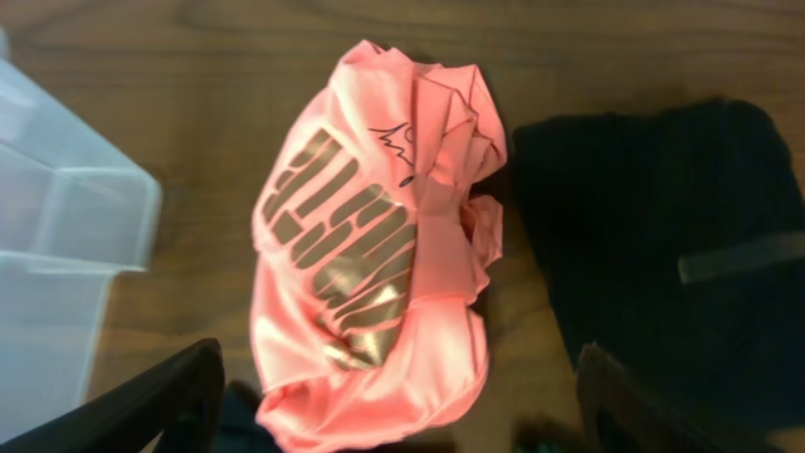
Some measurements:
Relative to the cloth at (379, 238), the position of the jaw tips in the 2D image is lower.
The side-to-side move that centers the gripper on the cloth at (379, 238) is 1 cm left.
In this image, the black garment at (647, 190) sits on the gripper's right.
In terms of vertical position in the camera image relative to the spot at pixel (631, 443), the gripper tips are further up.
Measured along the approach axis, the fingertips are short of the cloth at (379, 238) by 12 cm.
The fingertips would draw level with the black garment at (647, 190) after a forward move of 13 cm.
